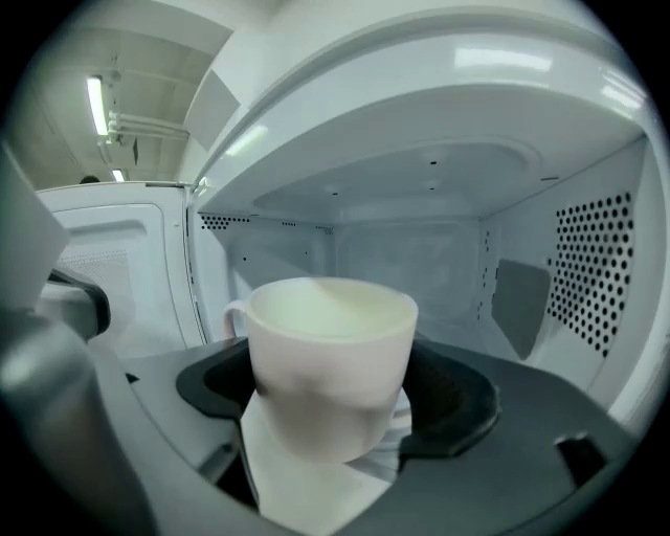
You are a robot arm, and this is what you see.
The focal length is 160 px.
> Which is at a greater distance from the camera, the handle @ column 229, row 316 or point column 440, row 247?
Point column 440, row 247, by depth.
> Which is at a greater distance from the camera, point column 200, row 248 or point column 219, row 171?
Point column 200, row 248, by depth.
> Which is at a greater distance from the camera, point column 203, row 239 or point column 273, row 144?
Point column 203, row 239, by depth.
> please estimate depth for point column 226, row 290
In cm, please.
Close to 16.8 cm.
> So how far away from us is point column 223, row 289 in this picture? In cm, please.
The camera is 16.4 cm from point column 223, row 289.
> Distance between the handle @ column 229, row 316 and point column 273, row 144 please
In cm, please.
Around 9.2 cm, point to point.
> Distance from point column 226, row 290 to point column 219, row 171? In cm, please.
My estimate is 13.5 cm.
